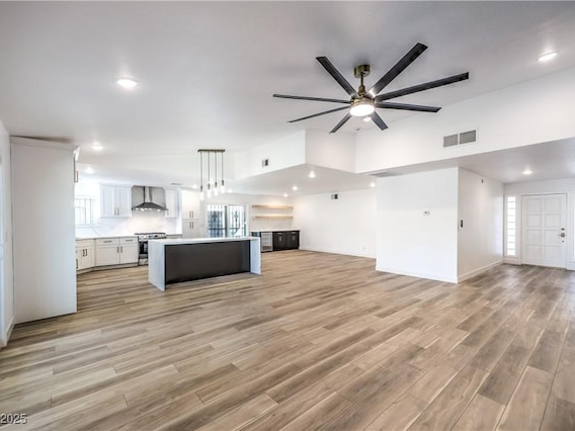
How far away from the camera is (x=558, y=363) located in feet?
7.99

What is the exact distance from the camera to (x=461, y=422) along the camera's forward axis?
1.76 meters

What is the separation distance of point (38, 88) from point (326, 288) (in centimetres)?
480

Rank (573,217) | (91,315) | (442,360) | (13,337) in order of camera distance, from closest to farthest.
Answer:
1. (442,360)
2. (13,337)
3. (91,315)
4. (573,217)

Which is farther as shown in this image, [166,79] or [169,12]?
[166,79]

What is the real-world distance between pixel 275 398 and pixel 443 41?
11.4ft

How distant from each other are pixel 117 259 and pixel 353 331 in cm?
696

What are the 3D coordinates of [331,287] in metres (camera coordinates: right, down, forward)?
(0.87, 1.41, 5.12)

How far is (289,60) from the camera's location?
103 inches

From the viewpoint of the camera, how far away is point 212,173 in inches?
271

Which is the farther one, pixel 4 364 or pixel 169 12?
pixel 4 364

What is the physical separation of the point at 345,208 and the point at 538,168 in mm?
5625

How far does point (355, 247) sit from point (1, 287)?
8793mm

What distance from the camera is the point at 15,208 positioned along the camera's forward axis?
3.58m

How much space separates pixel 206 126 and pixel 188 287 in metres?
3.12

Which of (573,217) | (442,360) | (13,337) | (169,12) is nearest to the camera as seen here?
(169,12)

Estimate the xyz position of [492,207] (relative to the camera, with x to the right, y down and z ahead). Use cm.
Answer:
(547, -20, 687)

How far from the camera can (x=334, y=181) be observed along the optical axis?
7.58 m

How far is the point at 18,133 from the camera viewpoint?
11.7ft

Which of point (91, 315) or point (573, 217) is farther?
point (573, 217)

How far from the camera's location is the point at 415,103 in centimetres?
396

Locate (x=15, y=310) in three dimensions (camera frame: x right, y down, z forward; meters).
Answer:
(-3.58, 1.25, 3.56)

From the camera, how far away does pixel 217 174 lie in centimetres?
699
